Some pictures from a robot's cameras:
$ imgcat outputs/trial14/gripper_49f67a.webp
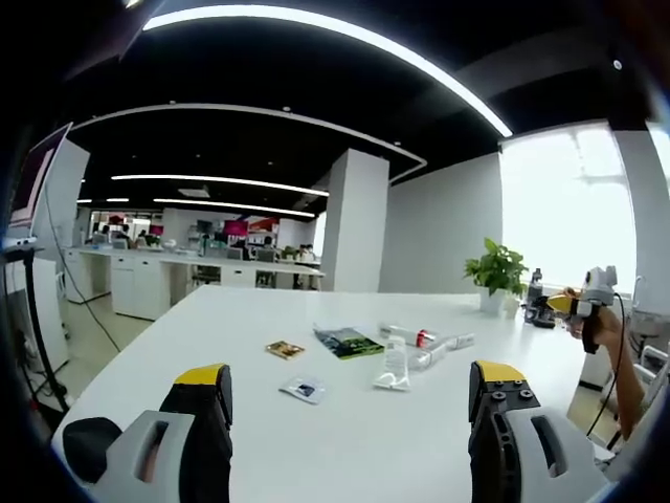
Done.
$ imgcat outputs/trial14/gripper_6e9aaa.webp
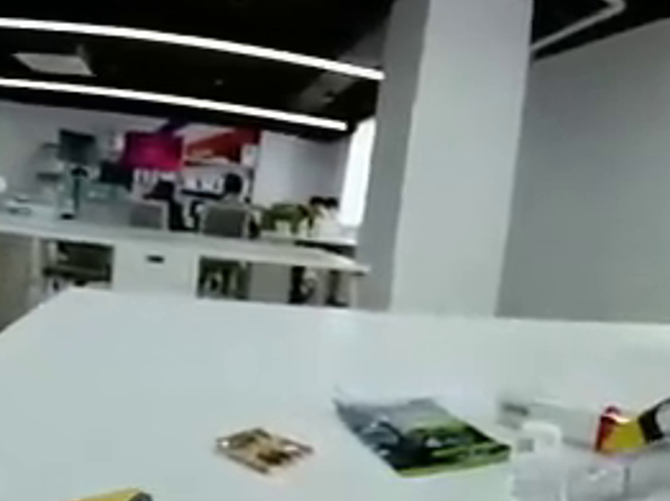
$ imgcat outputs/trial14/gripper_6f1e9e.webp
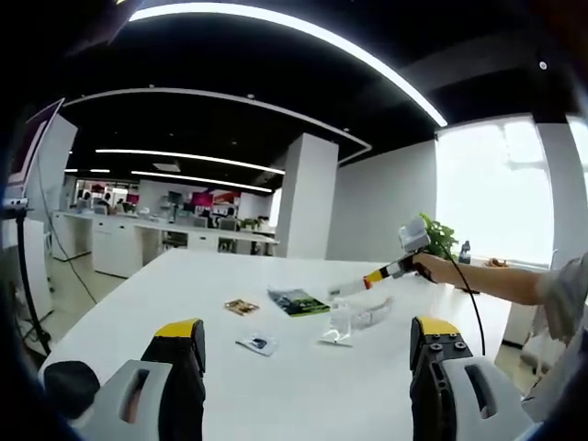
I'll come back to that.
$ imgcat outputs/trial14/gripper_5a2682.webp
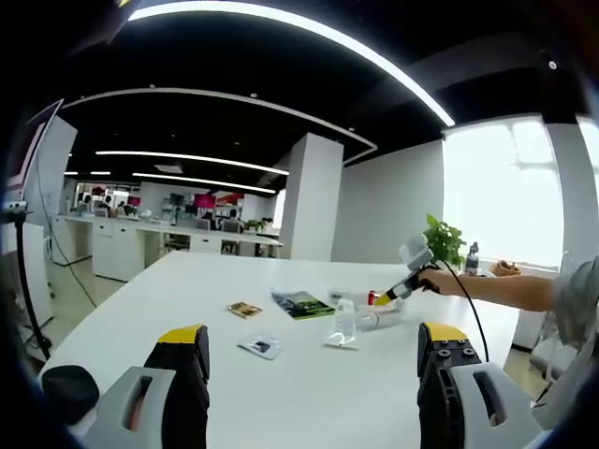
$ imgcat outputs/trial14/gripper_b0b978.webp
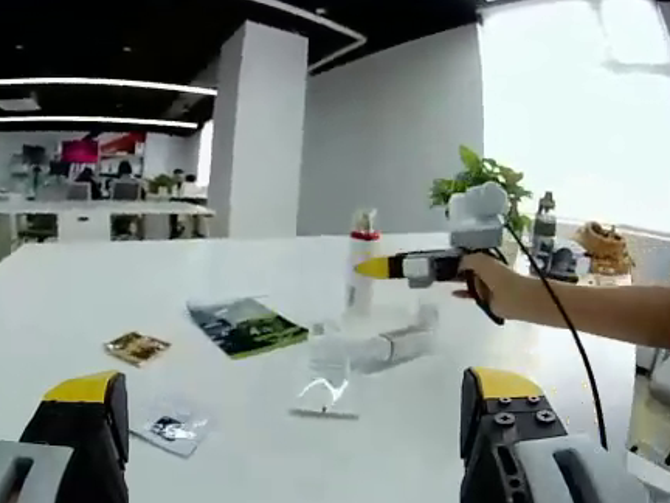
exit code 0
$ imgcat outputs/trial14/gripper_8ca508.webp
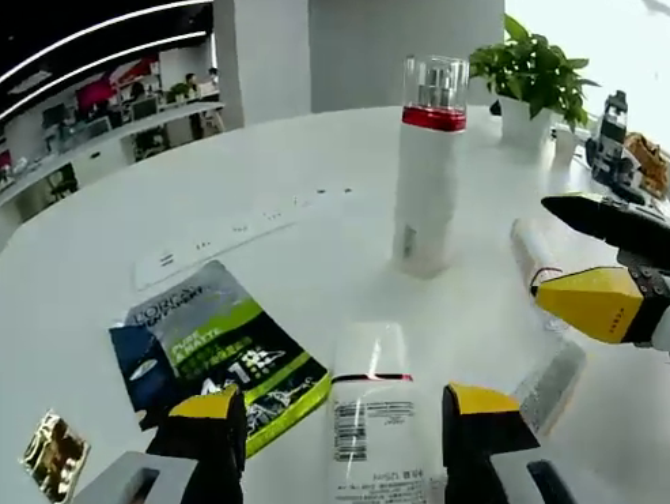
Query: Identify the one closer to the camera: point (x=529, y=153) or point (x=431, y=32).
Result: Point (x=529, y=153).
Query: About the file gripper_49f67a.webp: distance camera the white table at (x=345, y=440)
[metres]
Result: 0.19 m.
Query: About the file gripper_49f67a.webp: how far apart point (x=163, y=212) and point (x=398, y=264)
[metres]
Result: 5.71 m.
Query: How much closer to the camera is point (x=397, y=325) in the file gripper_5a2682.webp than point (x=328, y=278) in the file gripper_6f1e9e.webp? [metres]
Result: 0.39 m.
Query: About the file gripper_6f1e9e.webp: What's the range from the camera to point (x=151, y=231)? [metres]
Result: 2.28 m.
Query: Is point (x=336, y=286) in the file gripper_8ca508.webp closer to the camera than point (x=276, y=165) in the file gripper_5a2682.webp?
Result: Yes.
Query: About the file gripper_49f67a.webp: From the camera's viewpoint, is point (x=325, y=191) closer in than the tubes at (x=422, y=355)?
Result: No.
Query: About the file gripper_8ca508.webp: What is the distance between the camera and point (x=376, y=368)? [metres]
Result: 0.13 m.
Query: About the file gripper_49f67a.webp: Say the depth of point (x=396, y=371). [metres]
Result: 0.35 m.
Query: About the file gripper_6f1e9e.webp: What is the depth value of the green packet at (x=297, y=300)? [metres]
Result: 0.49 m.
